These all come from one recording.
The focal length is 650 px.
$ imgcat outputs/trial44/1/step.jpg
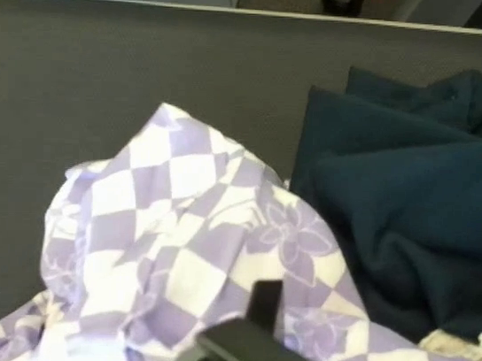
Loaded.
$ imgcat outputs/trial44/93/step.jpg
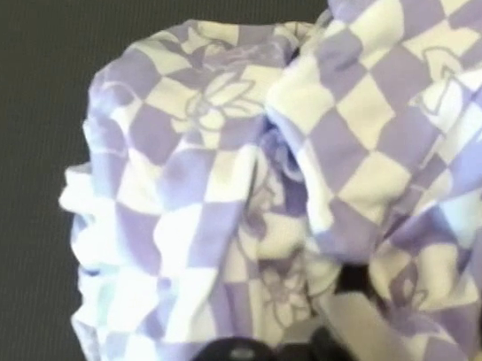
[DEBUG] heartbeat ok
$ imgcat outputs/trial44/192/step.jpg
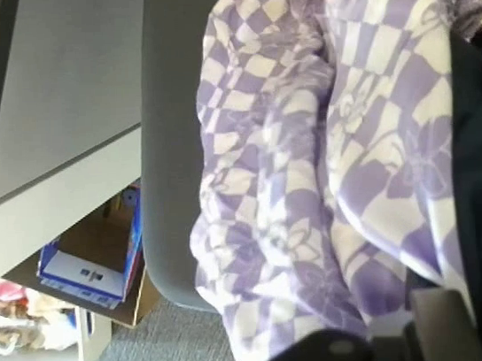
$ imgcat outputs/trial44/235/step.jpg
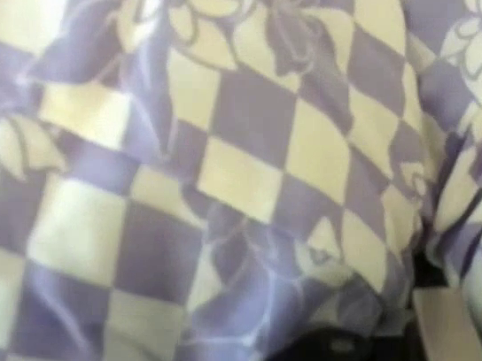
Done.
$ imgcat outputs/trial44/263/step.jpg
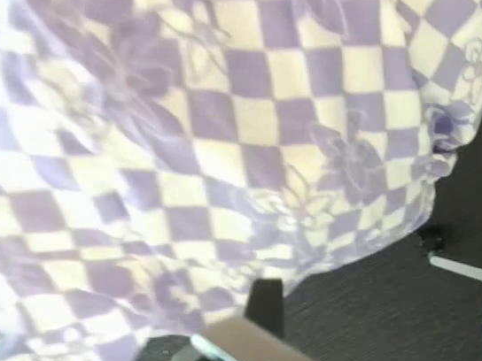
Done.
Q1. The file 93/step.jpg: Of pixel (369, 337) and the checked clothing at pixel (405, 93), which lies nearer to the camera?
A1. Pixel (369, 337) and the checked clothing at pixel (405, 93) differ in depth, and the closer of them is pixel (369, 337).

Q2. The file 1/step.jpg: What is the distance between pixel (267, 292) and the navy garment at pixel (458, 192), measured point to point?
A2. As the crow flies, pixel (267, 292) to the navy garment at pixel (458, 192) is 83 millimetres.

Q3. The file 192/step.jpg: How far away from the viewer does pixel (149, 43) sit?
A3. Seen from the camera, pixel (149, 43) lies at a depth of 563 millimetres.

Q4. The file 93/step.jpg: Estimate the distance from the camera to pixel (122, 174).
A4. Pixel (122, 174) is at a depth of 161 millimetres.

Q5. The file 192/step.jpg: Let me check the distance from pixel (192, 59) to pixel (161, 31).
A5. Taking depth into account, pixel (192, 59) and pixel (161, 31) are 34 millimetres apart.

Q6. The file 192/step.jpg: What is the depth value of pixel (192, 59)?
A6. From the look of it, pixel (192, 59) is 552 millimetres from the camera.

